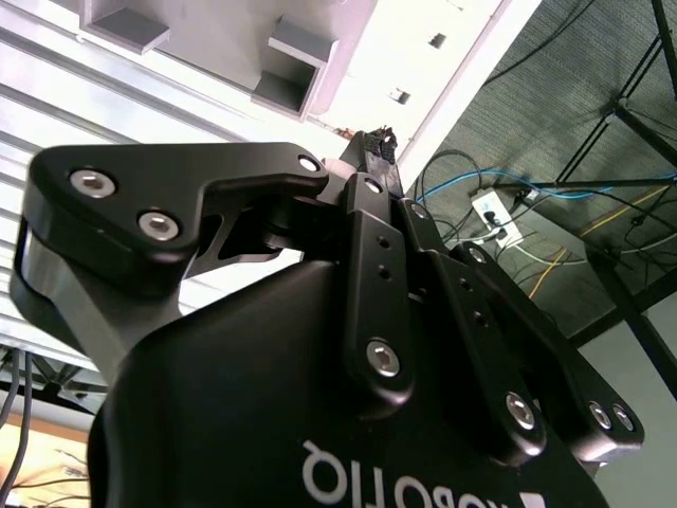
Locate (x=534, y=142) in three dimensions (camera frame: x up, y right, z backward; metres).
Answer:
(0.308, 0.555, -1.165)

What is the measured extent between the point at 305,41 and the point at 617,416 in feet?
0.73

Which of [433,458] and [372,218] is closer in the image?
[433,458]

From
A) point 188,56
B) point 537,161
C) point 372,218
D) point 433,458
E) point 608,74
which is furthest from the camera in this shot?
point 537,161

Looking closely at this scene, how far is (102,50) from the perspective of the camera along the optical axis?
266 mm

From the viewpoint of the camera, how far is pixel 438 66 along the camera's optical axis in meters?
0.26

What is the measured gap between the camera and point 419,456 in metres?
0.07

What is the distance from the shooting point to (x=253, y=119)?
0.29m

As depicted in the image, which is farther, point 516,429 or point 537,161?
point 537,161

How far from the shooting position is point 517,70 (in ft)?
3.44

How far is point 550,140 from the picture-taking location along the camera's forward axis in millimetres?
1160

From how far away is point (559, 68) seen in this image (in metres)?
1.04

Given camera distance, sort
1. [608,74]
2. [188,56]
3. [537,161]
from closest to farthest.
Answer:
1. [188,56]
2. [608,74]
3. [537,161]

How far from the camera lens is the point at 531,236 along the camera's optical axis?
4.396 ft

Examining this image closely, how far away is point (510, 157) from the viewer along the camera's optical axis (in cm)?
120.0

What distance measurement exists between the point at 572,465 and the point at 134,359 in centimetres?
8.7

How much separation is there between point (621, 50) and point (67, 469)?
65.76 inches

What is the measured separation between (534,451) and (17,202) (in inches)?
16.32

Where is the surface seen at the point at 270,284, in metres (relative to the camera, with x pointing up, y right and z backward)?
(-0.006, -0.013, -0.085)

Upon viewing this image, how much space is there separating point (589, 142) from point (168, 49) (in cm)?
117.5

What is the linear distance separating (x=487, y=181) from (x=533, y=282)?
1.495ft

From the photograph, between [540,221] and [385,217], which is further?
[540,221]

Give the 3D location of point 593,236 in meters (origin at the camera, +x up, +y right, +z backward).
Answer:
(0.051, 0.817, -1.317)
